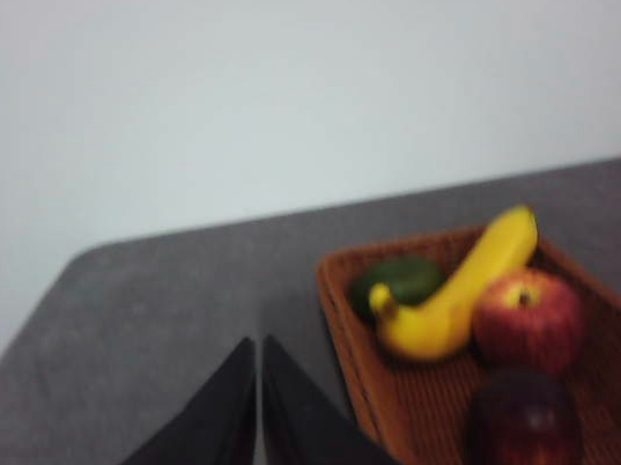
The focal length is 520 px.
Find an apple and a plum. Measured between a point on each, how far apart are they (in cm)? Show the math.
Apple: pixel (530, 322), depth ≈ 33.5 cm
Plum: pixel (525, 430), depth ≈ 26.9 cm
Gap across the image ≈ 5.7 cm
Depth gap = 33.5 − 26.9 = 6.6 cm
Distance = √(gap across the image² + depth gap²) = √(5.7² + 6.6²) = 8.7 cm
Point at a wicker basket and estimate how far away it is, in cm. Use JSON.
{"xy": [401, 410], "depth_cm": 36.1}
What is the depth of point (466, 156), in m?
0.76
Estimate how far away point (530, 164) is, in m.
0.77
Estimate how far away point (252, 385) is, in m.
0.10
